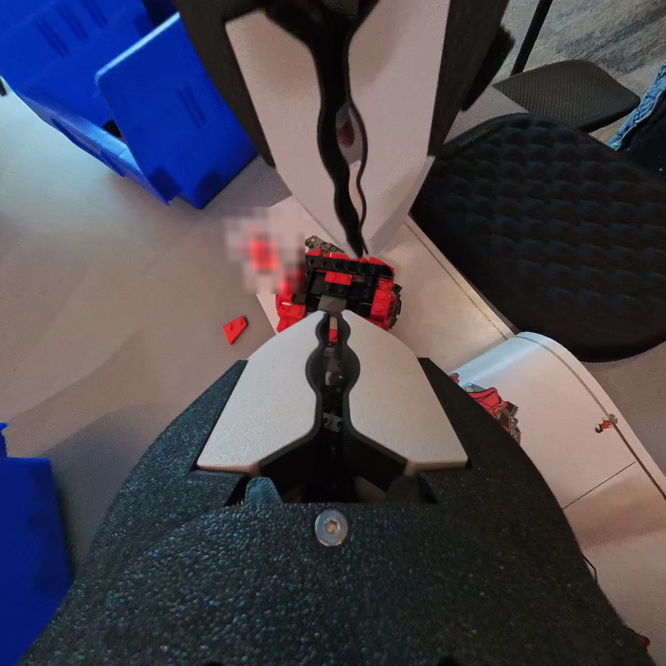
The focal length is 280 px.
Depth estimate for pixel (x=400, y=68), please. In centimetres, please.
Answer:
About 7.9 centimetres
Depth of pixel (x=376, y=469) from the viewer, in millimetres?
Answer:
About 70 millimetres
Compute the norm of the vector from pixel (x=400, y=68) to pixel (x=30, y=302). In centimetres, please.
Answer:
About 31.7 centimetres
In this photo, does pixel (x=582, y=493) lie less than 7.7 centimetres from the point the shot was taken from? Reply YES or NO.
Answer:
NO
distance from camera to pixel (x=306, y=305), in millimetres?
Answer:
About 169 millimetres
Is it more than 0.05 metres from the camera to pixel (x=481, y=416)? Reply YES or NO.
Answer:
YES
